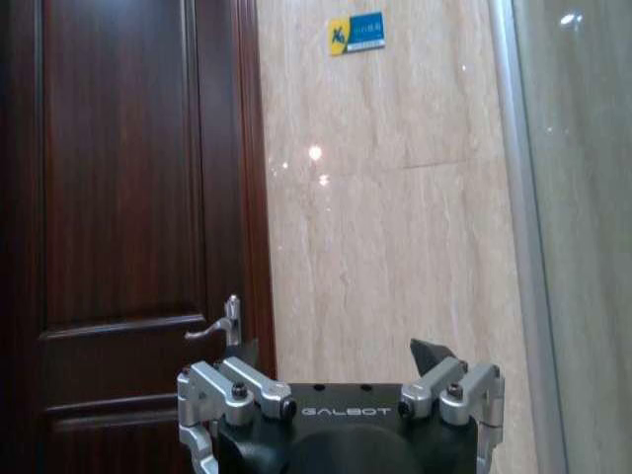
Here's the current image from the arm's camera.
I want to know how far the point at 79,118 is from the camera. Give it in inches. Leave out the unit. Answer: 34.0
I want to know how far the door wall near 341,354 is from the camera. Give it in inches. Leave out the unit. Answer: 26.5
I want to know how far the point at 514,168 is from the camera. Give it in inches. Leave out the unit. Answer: 25.5
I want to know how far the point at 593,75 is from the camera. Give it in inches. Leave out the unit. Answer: 24.7
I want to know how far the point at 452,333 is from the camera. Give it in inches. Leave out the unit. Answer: 25.9
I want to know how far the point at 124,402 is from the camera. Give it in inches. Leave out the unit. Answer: 31.6
